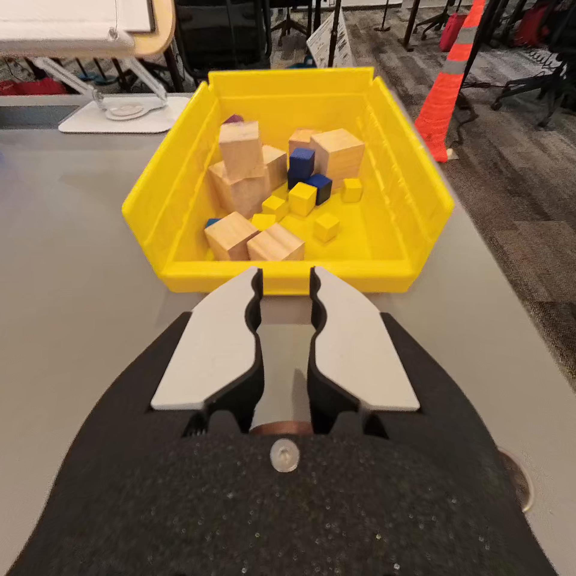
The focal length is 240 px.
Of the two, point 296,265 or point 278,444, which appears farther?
point 296,265

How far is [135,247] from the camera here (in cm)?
28.1

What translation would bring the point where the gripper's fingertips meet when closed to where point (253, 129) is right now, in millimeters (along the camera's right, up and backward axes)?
(-32, 145, -93)

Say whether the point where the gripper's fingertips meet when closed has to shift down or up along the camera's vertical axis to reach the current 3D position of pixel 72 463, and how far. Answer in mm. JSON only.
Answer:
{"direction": "down", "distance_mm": 47}

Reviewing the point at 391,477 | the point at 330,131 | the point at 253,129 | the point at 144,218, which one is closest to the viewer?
the point at 391,477

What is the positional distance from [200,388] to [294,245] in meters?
0.17

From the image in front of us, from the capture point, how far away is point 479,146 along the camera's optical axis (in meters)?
1.70

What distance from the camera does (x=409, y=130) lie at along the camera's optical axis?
0.689 feet

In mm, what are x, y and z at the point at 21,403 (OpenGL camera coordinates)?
(-207, -89, -188)

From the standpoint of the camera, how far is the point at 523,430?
169mm

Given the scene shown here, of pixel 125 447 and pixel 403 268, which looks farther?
pixel 403 268

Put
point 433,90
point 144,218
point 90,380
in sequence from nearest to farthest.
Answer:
point 144,218 → point 90,380 → point 433,90

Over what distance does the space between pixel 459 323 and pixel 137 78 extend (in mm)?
3415

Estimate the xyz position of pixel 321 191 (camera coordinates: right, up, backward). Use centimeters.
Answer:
(4.1, 11.7, -29.5)

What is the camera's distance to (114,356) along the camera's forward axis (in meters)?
0.21

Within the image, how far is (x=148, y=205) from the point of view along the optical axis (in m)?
0.18

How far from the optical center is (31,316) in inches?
9.12

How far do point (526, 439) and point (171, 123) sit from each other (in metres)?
0.64

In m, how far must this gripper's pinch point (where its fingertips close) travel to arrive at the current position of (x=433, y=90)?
1.93

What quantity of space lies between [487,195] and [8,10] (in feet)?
6.13

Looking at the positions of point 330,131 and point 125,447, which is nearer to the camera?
point 125,447

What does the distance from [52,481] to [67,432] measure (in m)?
0.03

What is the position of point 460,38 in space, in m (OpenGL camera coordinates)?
(0.887, 1.285, -1.243)

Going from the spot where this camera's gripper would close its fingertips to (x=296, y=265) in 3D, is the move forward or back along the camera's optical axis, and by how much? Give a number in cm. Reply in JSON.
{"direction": "forward", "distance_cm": 4.8}

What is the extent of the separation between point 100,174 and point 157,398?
44.8cm

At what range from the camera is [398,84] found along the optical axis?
95.55 inches

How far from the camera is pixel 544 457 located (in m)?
0.16
